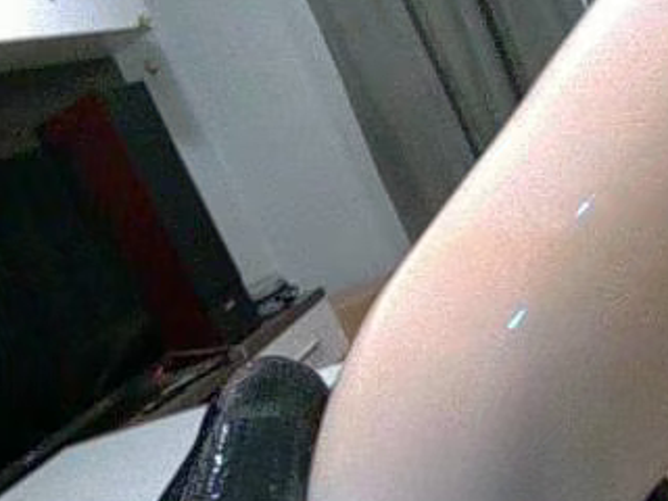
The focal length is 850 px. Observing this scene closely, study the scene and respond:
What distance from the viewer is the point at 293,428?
69mm

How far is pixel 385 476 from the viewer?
61 millimetres

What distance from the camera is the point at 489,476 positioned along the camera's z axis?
0.191 ft

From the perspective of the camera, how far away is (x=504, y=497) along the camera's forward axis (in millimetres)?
58

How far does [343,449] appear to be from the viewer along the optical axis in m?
0.064

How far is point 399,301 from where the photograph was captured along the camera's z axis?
0.209 feet

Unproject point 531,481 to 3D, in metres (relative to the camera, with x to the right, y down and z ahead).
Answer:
(0.014, 0.016, 0.058)

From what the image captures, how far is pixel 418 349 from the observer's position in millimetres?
61

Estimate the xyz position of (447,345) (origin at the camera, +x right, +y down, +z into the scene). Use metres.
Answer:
(0.008, 0.007, 0.059)

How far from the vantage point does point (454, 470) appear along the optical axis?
0.059m

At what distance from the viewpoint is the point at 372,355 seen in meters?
0.065

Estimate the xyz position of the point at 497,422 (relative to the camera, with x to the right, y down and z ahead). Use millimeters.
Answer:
(11, 12, 58)
